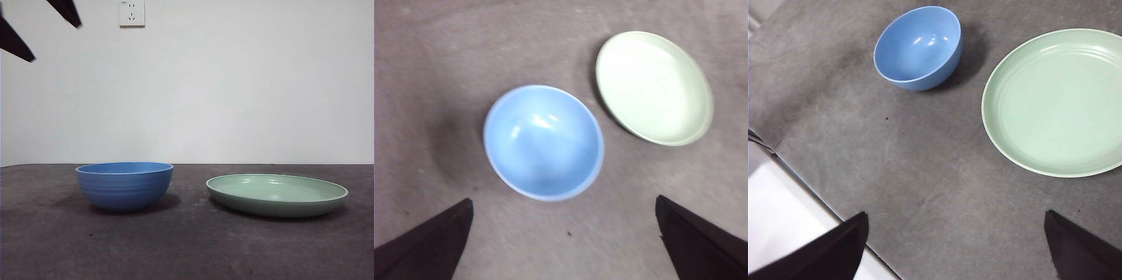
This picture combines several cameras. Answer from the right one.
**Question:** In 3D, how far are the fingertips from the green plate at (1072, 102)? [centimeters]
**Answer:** roughly 28.5 cm

